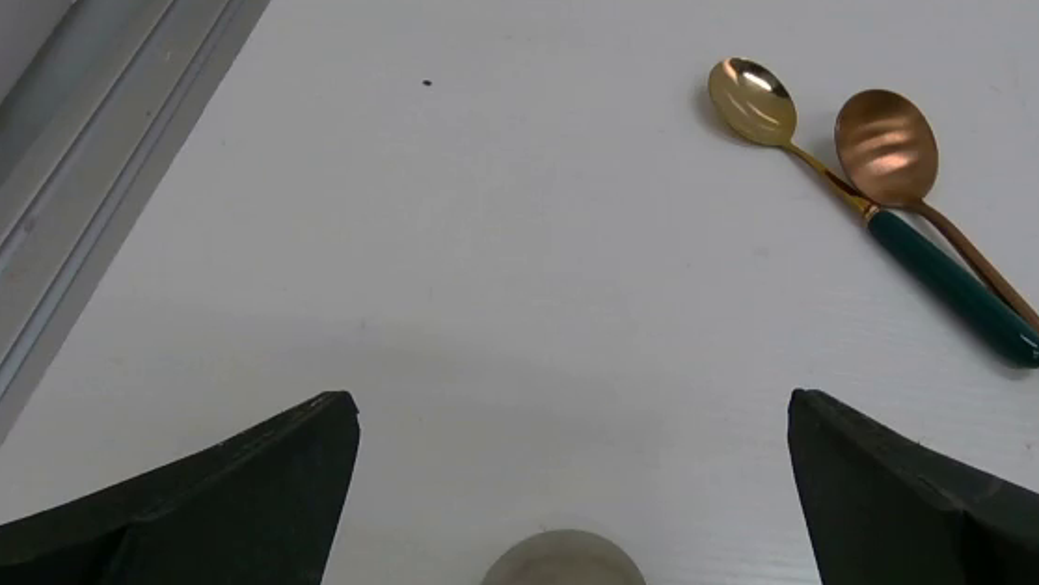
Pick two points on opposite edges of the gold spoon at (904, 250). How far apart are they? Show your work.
Real size: about 17.4 cm
Endpoints: (715, 66), (1022, 365)
Size in the image = sqrt((1022 - 715)^2 + (365 - 66)^2) = 429 px
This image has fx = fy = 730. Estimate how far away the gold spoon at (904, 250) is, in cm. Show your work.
Depth = focal length * real size / size in the image = 730 * 17.4 / 429 = 29.6 cm
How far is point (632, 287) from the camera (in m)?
0.276
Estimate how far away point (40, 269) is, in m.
0.289
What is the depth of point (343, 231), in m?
0.286
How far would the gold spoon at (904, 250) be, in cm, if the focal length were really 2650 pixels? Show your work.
Depth = focal length * real size / size in the image = 2650 * 17.4 / 429 = 107.5 cm
